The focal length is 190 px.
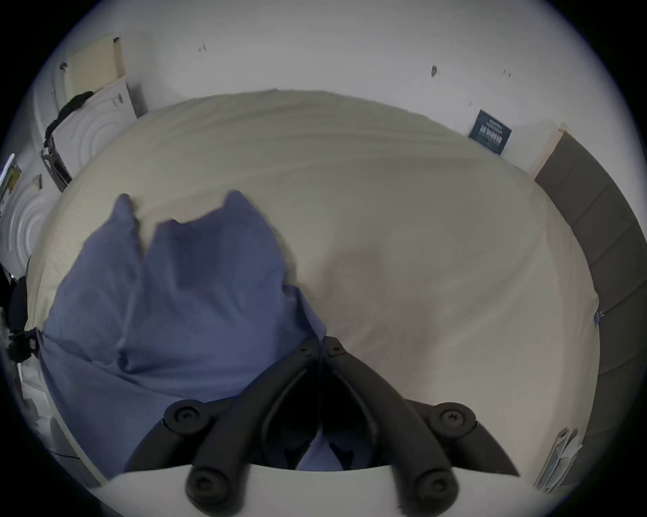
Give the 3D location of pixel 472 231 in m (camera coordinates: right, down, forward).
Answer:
(0.177, -0.033, 0.182)

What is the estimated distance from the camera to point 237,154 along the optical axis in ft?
0.73

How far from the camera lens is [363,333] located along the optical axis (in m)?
0.12

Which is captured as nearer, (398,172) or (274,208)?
(274,208)

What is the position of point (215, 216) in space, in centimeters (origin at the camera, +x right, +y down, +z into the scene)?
(-10.2, -4.0, 16.0)

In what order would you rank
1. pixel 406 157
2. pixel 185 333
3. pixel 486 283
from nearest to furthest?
pixel 185 333, pixel 486 283, pixel 406 157

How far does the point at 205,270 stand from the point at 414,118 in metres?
0.61

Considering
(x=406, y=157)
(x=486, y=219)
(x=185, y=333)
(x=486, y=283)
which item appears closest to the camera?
(x=185, y=333)

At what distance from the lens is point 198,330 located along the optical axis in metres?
0.11

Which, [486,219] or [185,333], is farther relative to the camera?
[486,219]

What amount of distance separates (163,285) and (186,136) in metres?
0.35

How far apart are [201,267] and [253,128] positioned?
27.9cm

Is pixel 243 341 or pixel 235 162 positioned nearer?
pixel 243 341

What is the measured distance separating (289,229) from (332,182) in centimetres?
7.7

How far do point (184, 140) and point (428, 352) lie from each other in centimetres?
48.4

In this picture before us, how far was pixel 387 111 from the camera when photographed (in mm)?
406

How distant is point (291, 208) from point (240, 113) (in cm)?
35.8

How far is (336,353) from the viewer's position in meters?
0.09

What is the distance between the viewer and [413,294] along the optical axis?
14.1cm

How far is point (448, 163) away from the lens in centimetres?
26.1

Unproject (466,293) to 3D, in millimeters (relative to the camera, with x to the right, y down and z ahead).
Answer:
(132, 32, 144)

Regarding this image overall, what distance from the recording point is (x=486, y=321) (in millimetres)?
130

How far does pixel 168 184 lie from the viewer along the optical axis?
0.19m
